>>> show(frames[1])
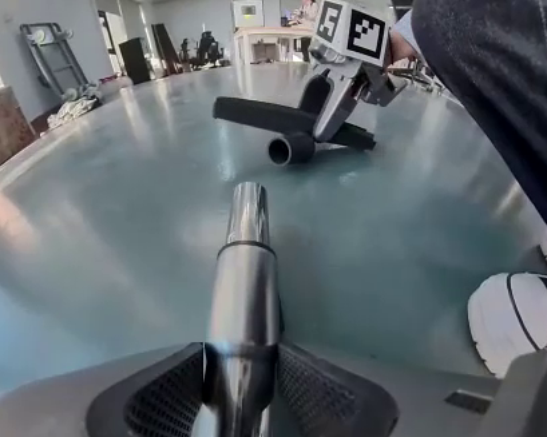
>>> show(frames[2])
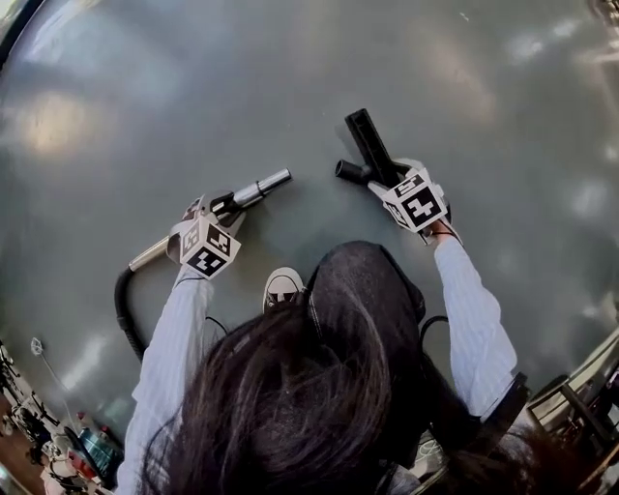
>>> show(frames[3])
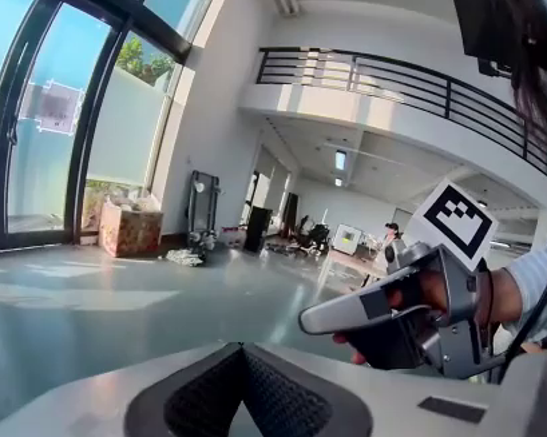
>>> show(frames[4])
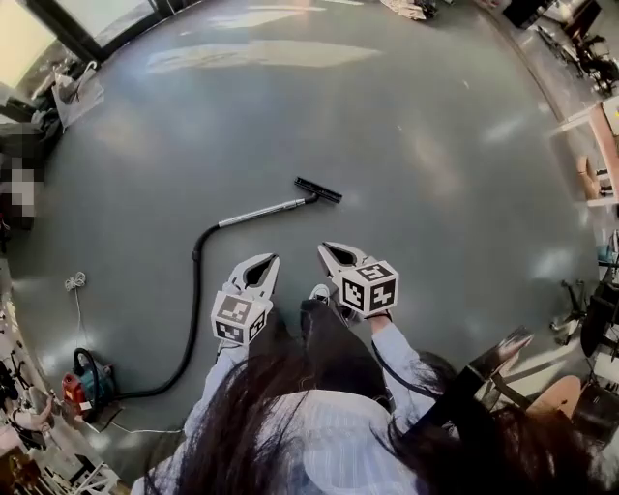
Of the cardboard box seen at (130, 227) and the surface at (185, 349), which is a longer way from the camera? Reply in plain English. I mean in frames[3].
The cardboard box seen at (130, 227) sits farther back.
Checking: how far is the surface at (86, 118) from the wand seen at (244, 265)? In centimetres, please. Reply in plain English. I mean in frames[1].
About 146.1 cm apart.
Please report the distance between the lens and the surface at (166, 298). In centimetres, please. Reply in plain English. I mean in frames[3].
Around 133.8 cm.
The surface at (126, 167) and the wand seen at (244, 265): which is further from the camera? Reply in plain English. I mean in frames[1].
Looks like the surface at (126, 167).
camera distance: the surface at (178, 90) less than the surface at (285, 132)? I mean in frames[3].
yes
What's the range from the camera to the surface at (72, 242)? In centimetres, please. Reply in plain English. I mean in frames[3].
It's roughly 150.1 cm from the lens.
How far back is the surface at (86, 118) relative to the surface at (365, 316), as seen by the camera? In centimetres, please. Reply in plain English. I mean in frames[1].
Estimated 71.3 cm.
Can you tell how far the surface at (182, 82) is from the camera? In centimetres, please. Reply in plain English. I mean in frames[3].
Somewhere near 226.6 cm.
